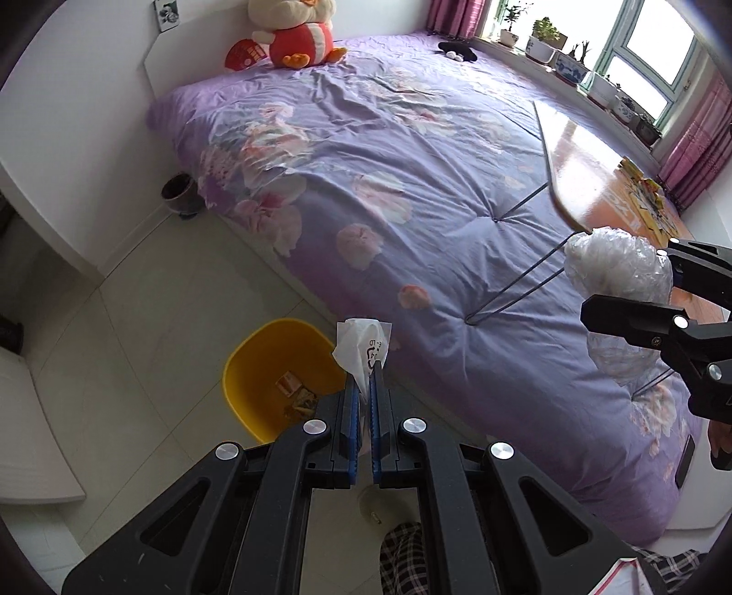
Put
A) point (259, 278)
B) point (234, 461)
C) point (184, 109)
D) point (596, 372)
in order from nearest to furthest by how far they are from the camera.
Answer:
1. point (234, 461)
2. point (596, 372)
3. point (184, 109)
4. point (259, 278)

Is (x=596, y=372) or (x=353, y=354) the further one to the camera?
(x=596, y=372)

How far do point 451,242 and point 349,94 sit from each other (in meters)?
0.582

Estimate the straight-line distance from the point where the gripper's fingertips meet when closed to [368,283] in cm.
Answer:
30.8

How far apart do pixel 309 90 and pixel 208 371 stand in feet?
3.056

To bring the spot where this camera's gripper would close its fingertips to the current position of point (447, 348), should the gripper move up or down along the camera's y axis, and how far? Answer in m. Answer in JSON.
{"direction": "down", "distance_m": 0.036}

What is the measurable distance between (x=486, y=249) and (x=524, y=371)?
0.727ft

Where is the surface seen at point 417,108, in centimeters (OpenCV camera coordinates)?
(16.3, -59.7, 70.8)

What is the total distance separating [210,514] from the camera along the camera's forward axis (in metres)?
0.041

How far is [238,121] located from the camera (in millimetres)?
522

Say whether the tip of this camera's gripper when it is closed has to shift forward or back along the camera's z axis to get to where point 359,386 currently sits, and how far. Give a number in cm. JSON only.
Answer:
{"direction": "back", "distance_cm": 2.3}

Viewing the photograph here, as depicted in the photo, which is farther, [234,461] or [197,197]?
[197,197]

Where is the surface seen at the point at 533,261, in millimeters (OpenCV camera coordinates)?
(325, -78, 470)

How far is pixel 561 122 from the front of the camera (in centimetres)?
29.9

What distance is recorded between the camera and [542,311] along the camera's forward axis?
42.1 centimetres

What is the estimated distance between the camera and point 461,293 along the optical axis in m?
0.428

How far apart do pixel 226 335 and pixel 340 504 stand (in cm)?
64.1

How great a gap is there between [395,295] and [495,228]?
279mm

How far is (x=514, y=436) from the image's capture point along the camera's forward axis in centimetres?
37.9

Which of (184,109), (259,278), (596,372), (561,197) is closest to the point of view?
(561,197)

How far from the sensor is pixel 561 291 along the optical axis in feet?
1.468

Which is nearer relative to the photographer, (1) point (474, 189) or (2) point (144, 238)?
(1) point (474, 189)

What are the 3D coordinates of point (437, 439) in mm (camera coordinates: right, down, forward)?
(21, 39, 71)

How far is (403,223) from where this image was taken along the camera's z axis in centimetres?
45.4

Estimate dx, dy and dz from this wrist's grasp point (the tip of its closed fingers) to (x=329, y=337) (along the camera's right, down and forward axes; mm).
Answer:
(-111, 76, 742)

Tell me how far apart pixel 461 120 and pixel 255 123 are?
0.600 meters

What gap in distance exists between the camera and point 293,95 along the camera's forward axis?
0.625 metres
